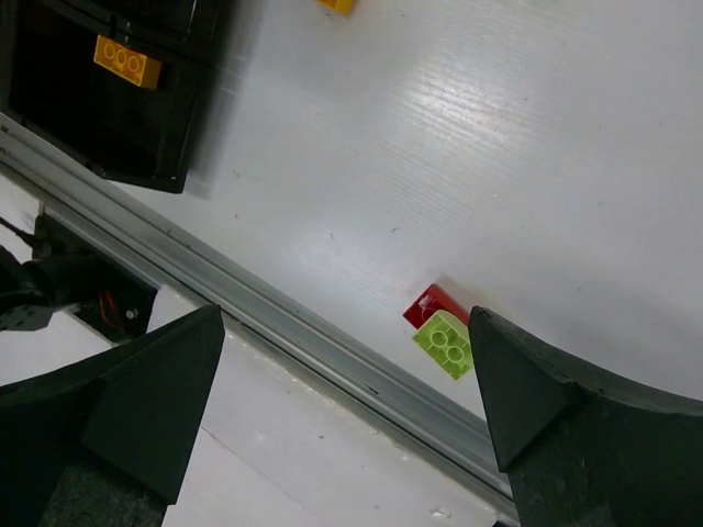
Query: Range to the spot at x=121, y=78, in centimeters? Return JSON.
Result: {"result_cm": 43.7}
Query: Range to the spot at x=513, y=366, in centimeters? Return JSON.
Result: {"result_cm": 10.5}
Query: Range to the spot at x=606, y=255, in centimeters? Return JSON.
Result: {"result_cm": 29.9}
